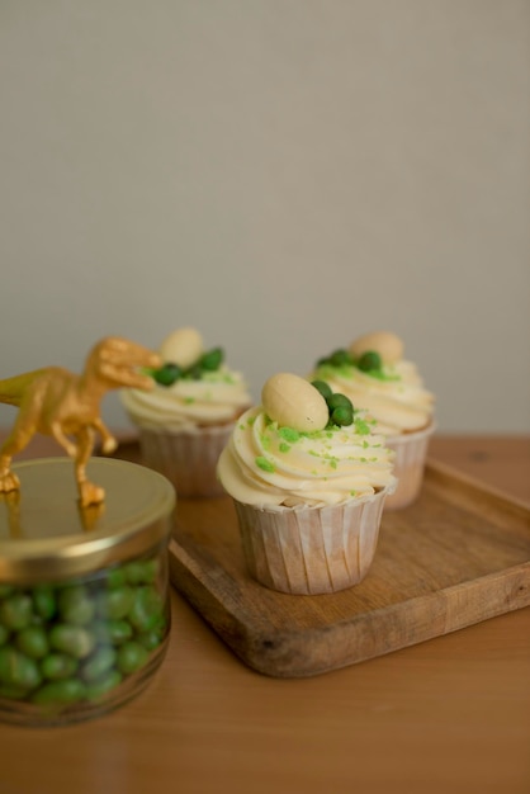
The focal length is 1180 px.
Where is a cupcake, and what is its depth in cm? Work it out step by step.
Pixel: (306, 487)
Edges: (293, 376), (318, 591)
Apparent span = √((318 - 293)² + (591 - 376)²) = 216 px
Physical span ≈ 8.7 cm
Depth = focal length · physical span / apparent span = 1180 · 8.7 / 216 = 47.5 cm
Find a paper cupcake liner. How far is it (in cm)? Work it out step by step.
Pixel: (311, 544)
Edges: (244, 552), (378, 535)
Apparent span = √((378 - 244)² + (552 - 535)²) = 135 px
Physical span ≈ 5.4 cm
Depth = focal length · physical span / apparent span = 1180 · 5.4 / 135 = 47.2 cm
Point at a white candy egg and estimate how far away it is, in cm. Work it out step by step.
Pixel: (294, 403)
Edges: (264, 384), (326, 423)
Apparent span = √((326 - 264)² + (423 - 384)²) = 73 px
Physical span ≈ 2.9 cm
Depth = focal length · physical span / apparent span = 1180 · 2.9 / 73 = 46.9 cm
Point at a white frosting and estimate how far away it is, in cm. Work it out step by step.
Pixel: (302, 463)
Edges: (218, 462), (392, 466)
Apparent span = √((392 - 218)² + (466 - 462)²) = 174 px
Physical span ≈ 6.9 cm
Depth = focal length · physical span / apparent span = 1180 · 6.9 / 174 = 46.8 cm
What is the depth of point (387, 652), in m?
0.439
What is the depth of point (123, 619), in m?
0.403
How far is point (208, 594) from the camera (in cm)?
45.4
